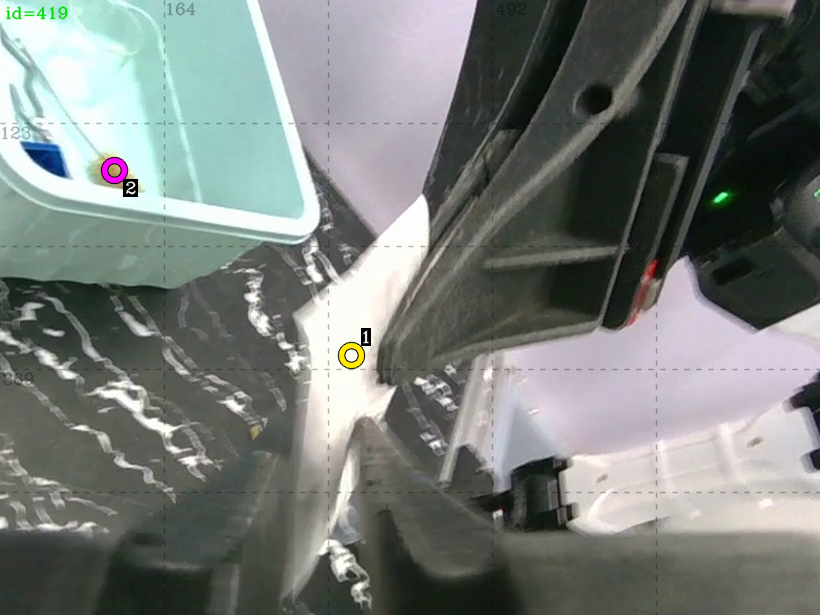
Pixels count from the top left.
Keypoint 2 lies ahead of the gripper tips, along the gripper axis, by 33.6 cm.
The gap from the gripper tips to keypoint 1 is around 2.5 cm.
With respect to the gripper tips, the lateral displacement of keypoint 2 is 17.1 cm to the left.
